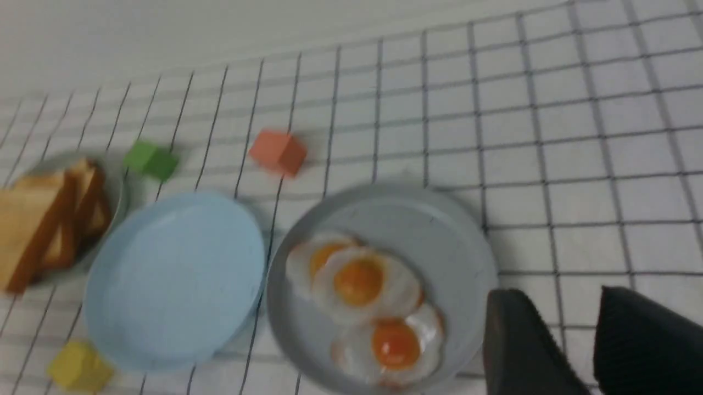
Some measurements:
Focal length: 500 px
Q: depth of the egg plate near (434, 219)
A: about 40.8 cm
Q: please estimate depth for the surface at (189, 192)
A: about 49.3 cm
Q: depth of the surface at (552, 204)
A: about 38.4 cm
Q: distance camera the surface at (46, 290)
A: about 50.9 cm
